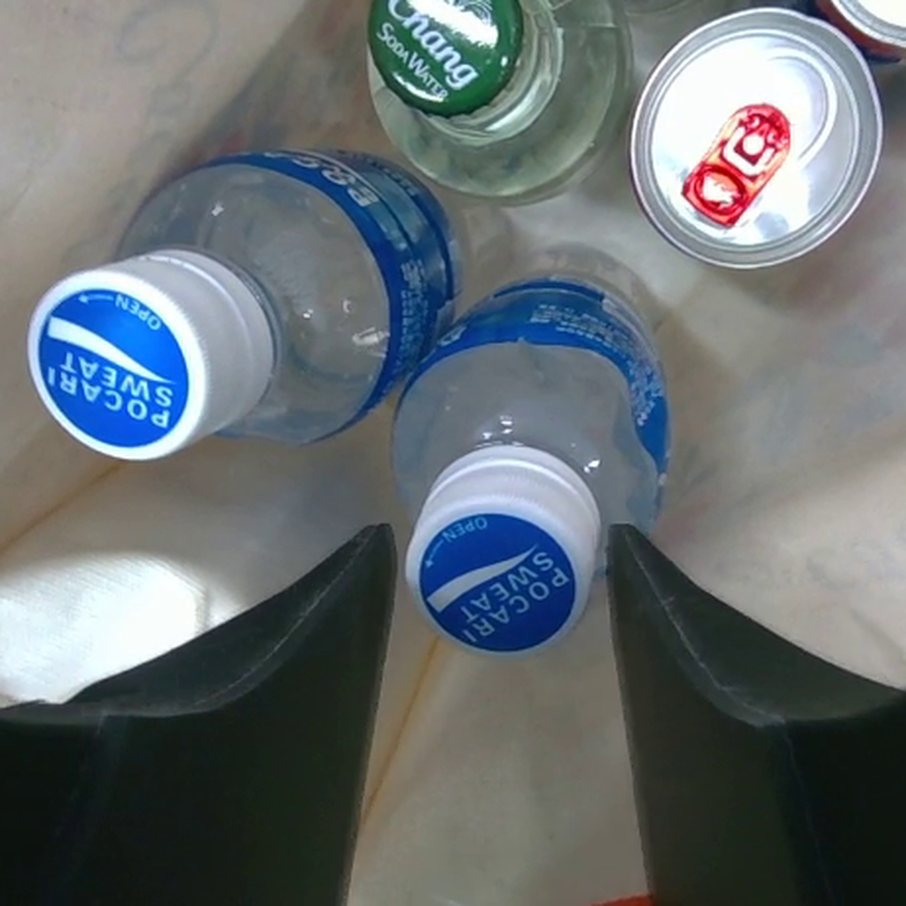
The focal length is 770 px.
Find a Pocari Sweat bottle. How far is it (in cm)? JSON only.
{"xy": [530, 436], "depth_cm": 14.1}
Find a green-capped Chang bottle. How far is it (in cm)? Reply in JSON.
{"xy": [499, 61], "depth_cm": 13.0}
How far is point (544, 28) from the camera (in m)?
0.143
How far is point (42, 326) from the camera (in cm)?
11.4
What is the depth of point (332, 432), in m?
0.164
